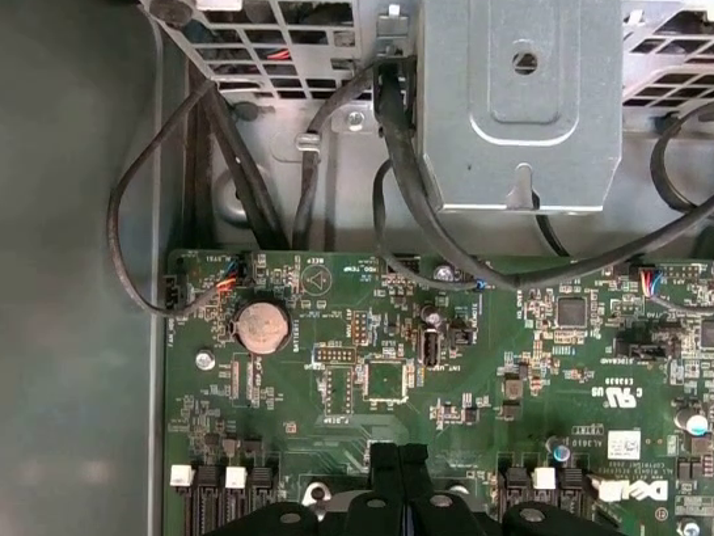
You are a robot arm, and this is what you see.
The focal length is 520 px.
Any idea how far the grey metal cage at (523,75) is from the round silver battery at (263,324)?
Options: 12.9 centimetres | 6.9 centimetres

12.9 centimetres

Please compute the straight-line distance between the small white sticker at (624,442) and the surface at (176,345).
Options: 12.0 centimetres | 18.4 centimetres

18.4 centimetres

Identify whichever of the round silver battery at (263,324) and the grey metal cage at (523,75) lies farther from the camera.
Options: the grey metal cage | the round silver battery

the round silver battery

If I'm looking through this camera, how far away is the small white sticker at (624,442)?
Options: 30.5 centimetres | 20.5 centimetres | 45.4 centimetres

20.5 centimetres

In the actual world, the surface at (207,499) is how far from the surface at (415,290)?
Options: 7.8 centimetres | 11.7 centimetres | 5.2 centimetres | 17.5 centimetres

11.7 centimetres

